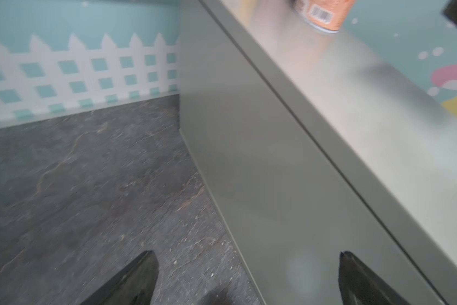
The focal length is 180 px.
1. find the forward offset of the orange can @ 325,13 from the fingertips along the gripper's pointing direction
230 millimetres.
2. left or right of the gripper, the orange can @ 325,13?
Right.
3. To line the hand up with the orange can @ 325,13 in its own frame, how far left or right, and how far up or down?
107 millimetres right / 137 millimetres up.
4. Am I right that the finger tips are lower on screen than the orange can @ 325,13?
Yes.
